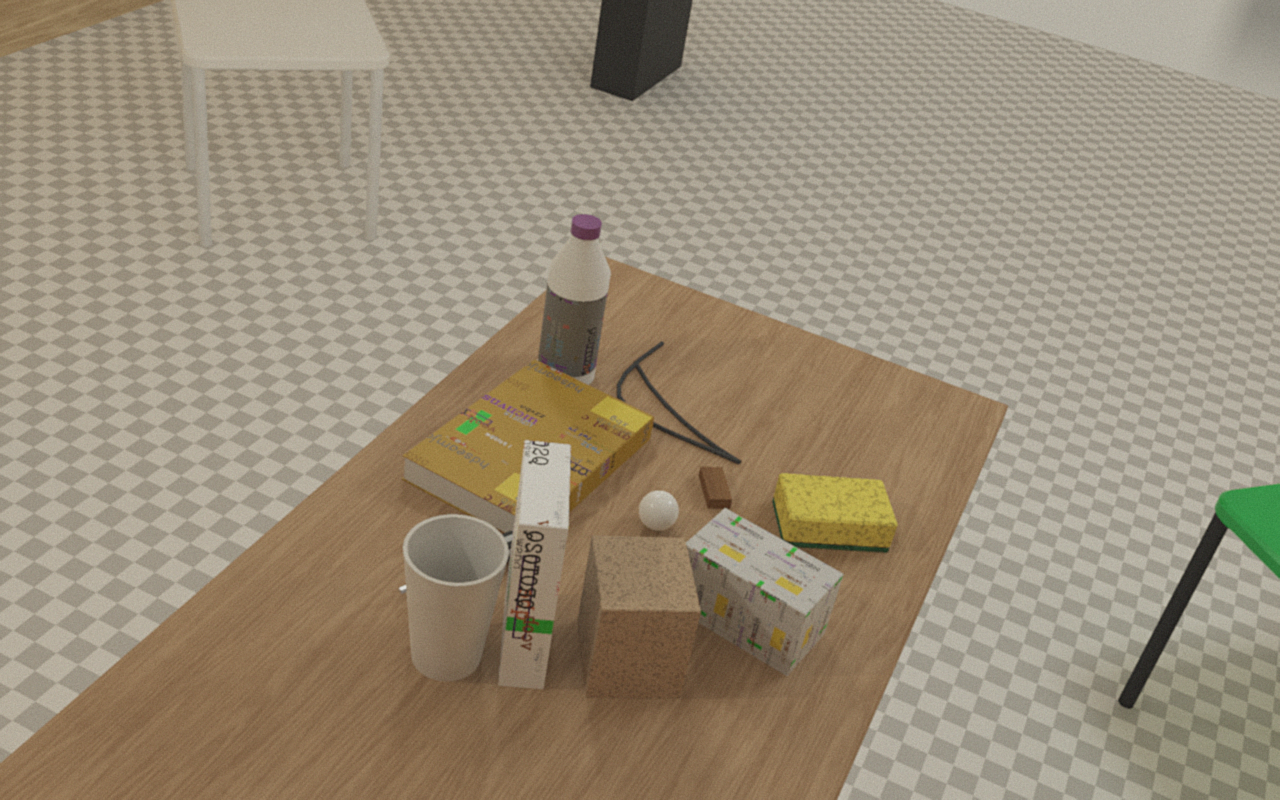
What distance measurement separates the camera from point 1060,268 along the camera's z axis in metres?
3.65

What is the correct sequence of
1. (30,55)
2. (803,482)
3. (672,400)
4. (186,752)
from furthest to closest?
(30,55) > (672,400) > (803,482) > (186,752)

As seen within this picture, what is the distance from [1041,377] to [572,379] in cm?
208.0

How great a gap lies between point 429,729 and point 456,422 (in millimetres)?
348

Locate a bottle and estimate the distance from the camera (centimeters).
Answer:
(575, 302), 133.8 centimeters

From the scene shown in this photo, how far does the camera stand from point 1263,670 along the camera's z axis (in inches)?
97.01

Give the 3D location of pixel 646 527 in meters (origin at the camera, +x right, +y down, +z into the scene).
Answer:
(0.006, 0.117, 1.240)

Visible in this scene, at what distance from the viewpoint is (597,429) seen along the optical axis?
1303mm

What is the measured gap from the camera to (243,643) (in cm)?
105.6

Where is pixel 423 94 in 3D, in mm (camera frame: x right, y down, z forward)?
(-634, -894, 3950)

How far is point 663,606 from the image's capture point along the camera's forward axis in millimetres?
1019

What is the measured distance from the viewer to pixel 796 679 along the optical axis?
3.652 feet

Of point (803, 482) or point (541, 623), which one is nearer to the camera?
point (541, 623)

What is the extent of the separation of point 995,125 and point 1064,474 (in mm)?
1891

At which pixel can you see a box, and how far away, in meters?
(637,617), 1.016 meters

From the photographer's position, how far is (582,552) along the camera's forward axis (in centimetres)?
120.0

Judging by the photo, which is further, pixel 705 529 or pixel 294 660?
pixel 705 529

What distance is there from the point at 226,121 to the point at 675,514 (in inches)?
109.85

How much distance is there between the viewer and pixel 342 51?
116.77 inches
